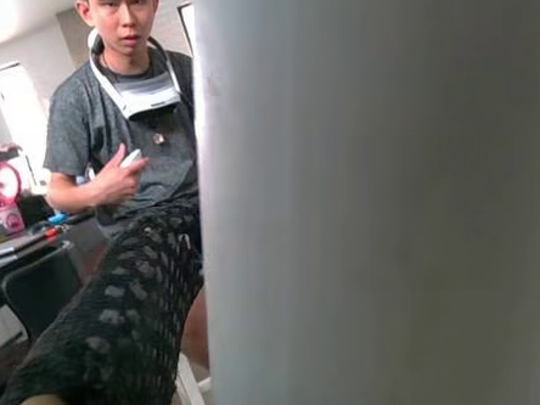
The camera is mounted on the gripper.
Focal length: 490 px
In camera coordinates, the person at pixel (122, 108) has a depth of 1184 mm.
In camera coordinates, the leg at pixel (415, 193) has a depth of 48 mm.
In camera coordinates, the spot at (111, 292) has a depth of 65 mm.
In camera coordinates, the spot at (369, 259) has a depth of 51 mm.
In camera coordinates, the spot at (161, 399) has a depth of 63 mm.
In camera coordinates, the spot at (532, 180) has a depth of 47 mm.
